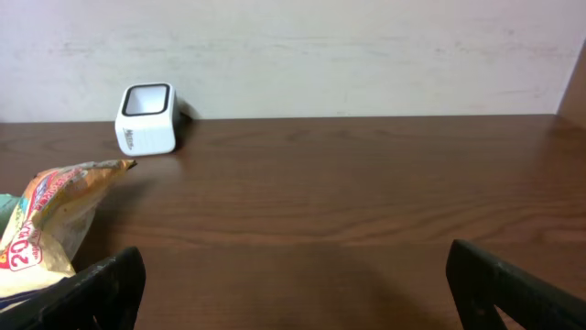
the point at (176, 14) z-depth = 50.9 centimetres
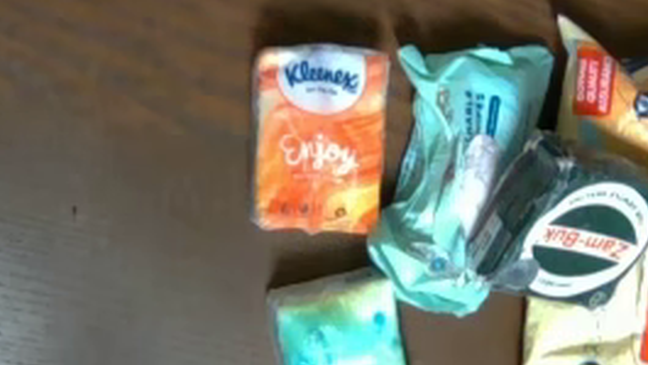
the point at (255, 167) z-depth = 32.1 centimetres
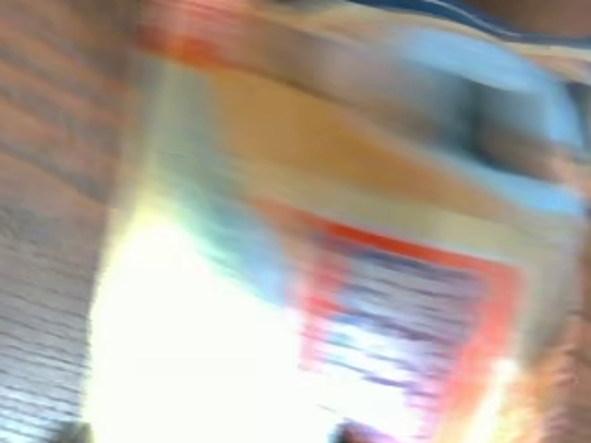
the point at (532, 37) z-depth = 21.0 centimetres
